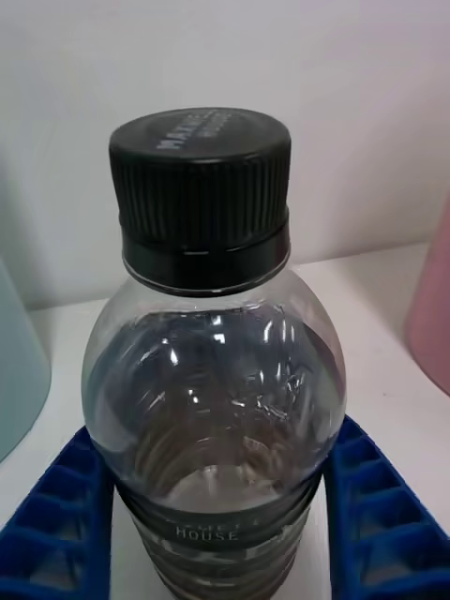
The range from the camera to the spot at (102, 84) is 23.7 centimetres.
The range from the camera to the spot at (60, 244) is 29.6 centimetres.
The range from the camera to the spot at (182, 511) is 8.7 centimetres.
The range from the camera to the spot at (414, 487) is 19.5 centimetres.
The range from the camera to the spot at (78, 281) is 31.9 centimetres.
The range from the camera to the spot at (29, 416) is 22.6 centimetres.
